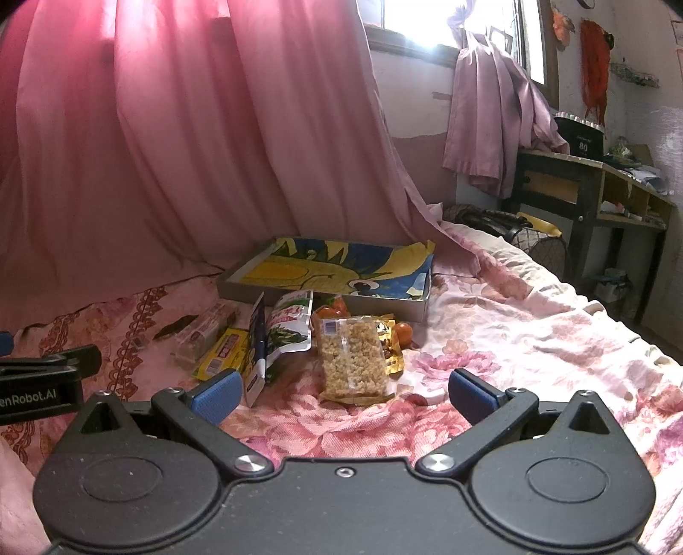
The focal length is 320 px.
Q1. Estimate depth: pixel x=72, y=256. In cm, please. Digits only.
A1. 49.9

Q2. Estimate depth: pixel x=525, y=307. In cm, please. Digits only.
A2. 47.8

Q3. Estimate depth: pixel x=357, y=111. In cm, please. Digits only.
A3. 58.0

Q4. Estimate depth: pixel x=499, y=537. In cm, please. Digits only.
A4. 3.5

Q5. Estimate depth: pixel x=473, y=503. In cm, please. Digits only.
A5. 4.4

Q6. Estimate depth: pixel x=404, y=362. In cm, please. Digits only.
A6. 38.4

